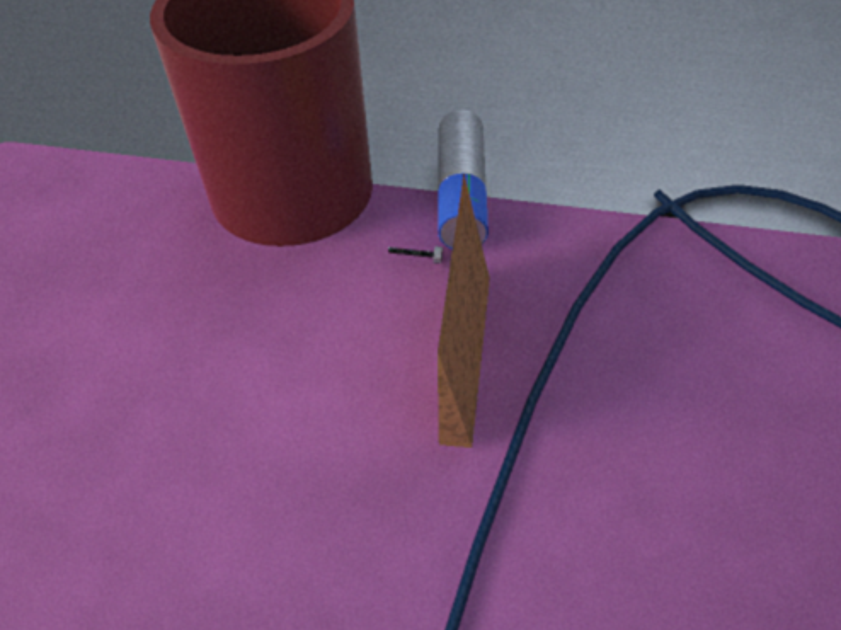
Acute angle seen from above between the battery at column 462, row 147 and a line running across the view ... 89 deg
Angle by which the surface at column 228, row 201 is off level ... 90 deg
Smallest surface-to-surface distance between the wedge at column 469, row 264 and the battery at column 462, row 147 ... 14mm
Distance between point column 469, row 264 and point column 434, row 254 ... 43mm
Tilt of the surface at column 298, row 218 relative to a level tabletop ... 90 deg
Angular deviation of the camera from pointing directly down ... 40 deg
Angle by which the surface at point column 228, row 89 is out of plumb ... 0 deg
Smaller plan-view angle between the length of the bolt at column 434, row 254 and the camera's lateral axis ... 10 deg
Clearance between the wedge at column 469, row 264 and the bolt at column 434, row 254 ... 10mm
